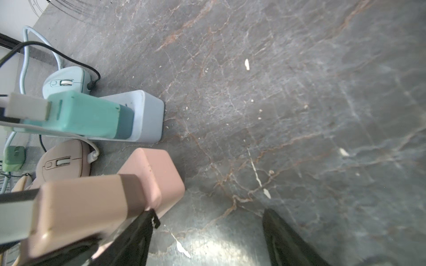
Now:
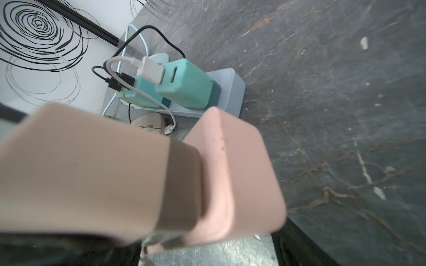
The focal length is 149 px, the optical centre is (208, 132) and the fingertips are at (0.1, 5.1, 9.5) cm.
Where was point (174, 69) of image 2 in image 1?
[60, 103]
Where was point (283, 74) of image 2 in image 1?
[194, 91]
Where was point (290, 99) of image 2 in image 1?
[201, 115]
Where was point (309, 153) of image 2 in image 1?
[219, 166]
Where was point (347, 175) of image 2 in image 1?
[246, 182]
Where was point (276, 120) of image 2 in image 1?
[192, 137]
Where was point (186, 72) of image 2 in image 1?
[72, 107]
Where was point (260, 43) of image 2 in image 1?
[172, 59]
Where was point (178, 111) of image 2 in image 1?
[94, 138]
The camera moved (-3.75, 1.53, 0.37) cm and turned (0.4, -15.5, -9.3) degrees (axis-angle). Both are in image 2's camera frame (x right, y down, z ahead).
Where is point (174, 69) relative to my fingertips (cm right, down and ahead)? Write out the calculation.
In image 1: (60, 103)
Lens distortion: small
Corrected for the turn = (60, 103) rotated by (-0.4, 15.5, 9.3) degrees = (129, 93)
Shift in x = 129 - 174 = -45 px
Pixels from centre = 129 - 208 = -79 px
Depth = (focal length * move right - pixels from centre * move ahead) / shift = (149 * (-3.75) - (-79) * 0.37) / (-45) = (-558.75 - (-29.23)) / (-45) = -529.52 / (-45) = 11.8 cm
Right of the camera ≈ -2.7 cm
Down from the camera ≈ -4.6 cm
Offset = (right, down, depth) - fingertips = (-2.7, -4.6, 11.8) - (0.1, 5.1, 9.5) = (-2.8, -9.7, 2.3) cm
Would the fingertips close on that exact spot? no
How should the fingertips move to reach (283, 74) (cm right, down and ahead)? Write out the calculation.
In image 1: (194, 91)
Lens distortion: small
Corrected for the turn = (194, 91) rotated by (-0.4, 15.5, 9.3) degrees = (241, 93)
Shift in x = 241 - 283 = -42 px
Pixels from centre = 241 - 208 = 33 px
Depth = (focal length * move right - pixels from centre * move ahead) / shift = (149 * (-3.75) - 33 * 0.37) / (-42) = (-558.75 - 12.21) / (-42) = -570.96 / (-42) = 13.6 cm
Right of the camera ≈ 6.9 cm
Down from the camera ≈ -4.9 cm
Offset = (right, down, depth) - fingertips = (6.9, -4.9, 13.6) - (0.1, 5.1, 9.5) = (6.8, -10.0, 4.1) cm
Would the fingertips close on that exact spot? no
